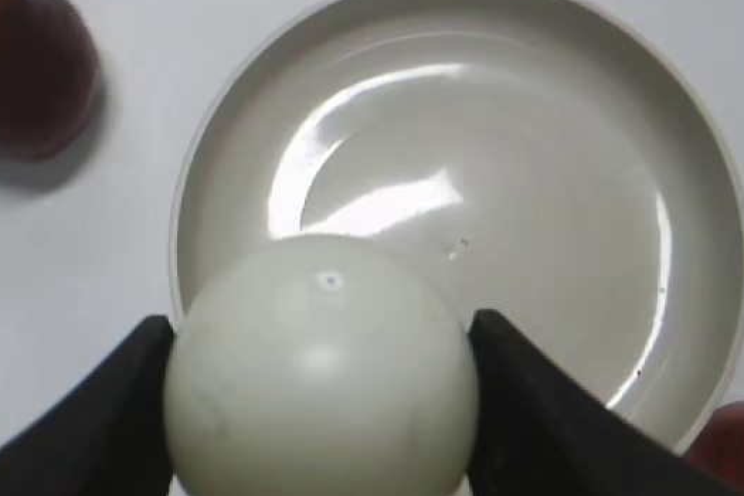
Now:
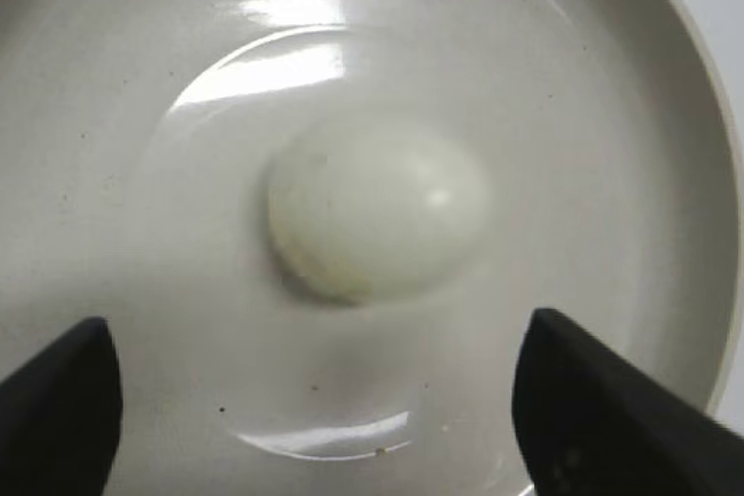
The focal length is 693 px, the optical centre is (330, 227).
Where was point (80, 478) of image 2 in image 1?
on the gripper
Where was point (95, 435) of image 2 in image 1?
on the gripper
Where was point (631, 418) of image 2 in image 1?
on the gripper
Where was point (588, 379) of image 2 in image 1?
on the gripper
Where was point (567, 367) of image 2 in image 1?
on the gripper
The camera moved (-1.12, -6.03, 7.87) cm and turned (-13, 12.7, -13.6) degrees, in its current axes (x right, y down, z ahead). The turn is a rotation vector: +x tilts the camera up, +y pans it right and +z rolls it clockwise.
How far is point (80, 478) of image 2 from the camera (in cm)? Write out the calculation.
Same point in image 1: it moves with the camera, so can't triangulate
Estimated depth ≈ 10.2 cm
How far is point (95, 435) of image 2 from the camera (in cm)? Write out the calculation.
Same point in image 1: it moves with the camera, so can't triangulate
Estimated depth ≈ 10.8 cm
